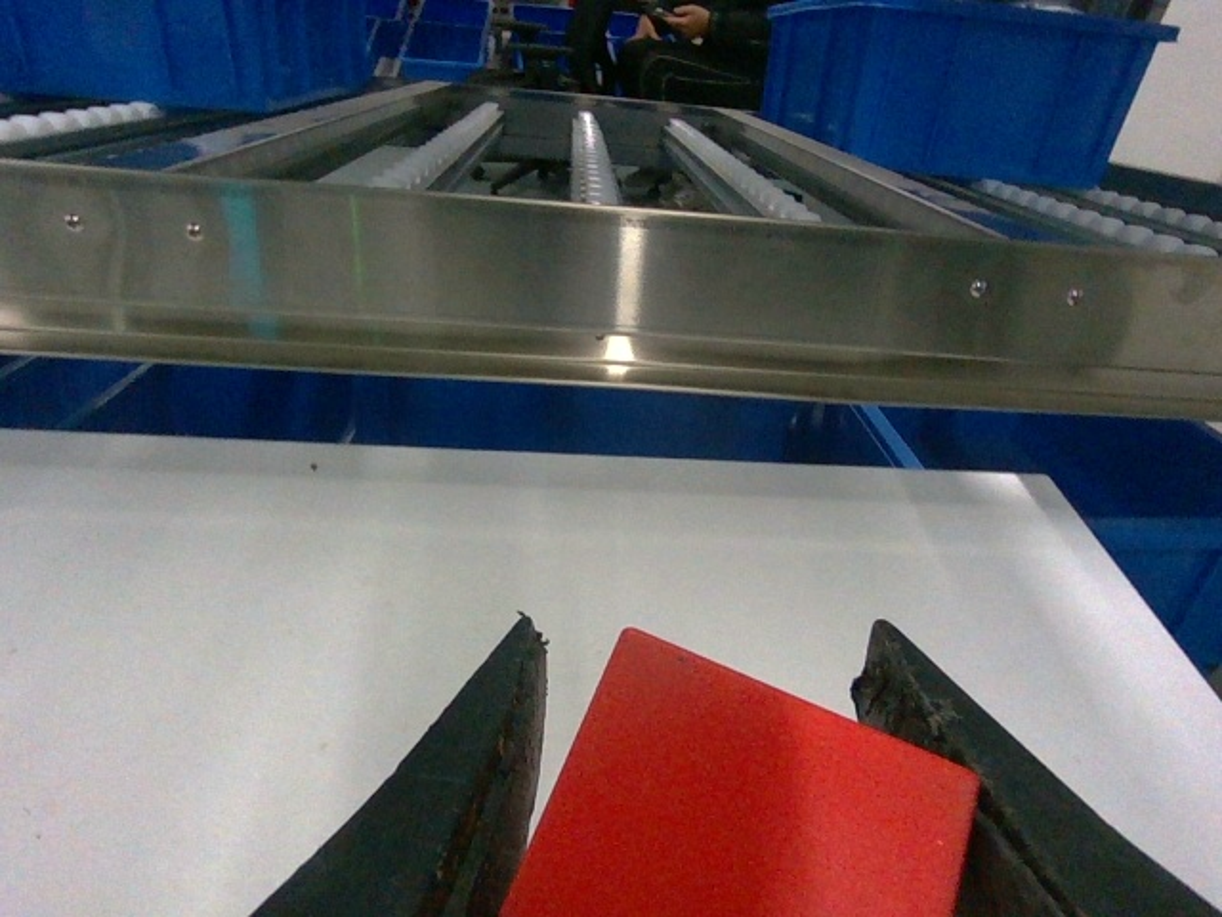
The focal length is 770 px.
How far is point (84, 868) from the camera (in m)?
0.291
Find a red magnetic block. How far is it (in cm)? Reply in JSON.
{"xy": [715, 793], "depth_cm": 6.8}
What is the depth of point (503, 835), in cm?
7.4
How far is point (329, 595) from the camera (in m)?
0.403
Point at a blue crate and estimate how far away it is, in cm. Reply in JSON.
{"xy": [936, 86], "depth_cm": 81.7}
